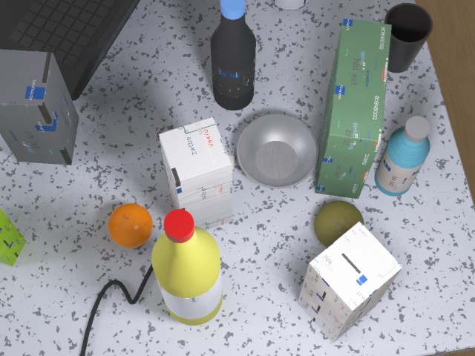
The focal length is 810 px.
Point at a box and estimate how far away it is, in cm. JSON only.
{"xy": [353, 108], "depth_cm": 96.0}
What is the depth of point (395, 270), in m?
0.887
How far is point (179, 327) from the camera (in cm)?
105.4
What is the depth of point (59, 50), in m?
1.198
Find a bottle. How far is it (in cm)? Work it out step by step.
Pixel: (188, 269)
Edge pixels: (157, 277), (219, 256)
Size in pixels = sqrt((219 - 157)**2 + (277 - 256)**2) = 65 px
True size ~ 7.1 cm
Distance = focal length * true size / size in pixels = 810 * 7.1 / 65 = 88.5 cm
